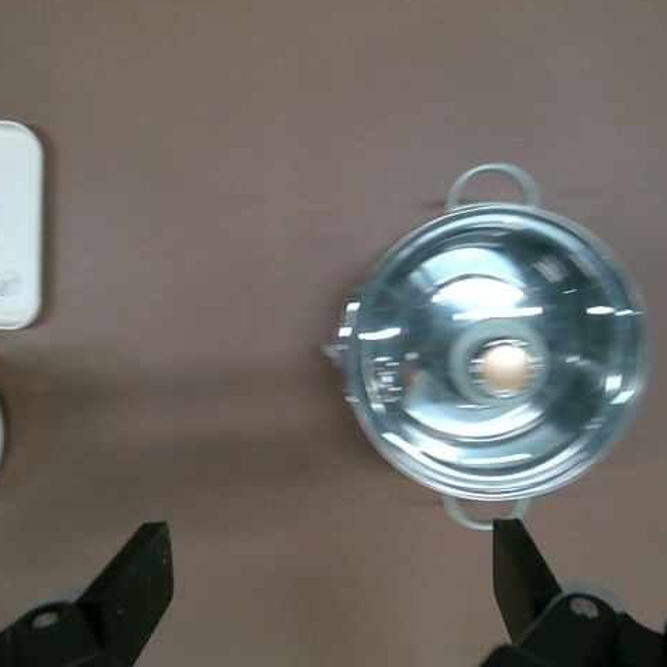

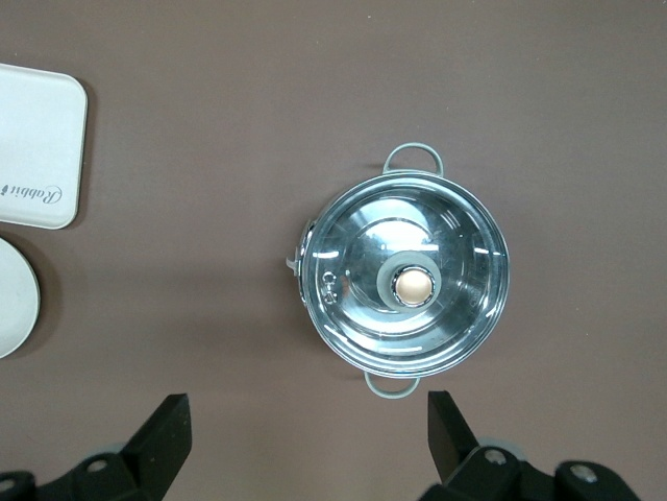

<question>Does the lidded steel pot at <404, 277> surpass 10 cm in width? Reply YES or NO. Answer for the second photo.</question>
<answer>YES</answer>
